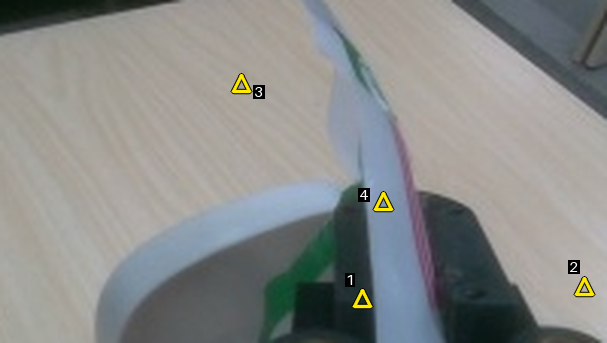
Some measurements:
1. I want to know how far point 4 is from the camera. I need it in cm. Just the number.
9.6
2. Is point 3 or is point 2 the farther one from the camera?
point 3
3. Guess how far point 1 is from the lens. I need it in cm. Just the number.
8.1
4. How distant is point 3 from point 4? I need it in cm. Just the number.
38.6
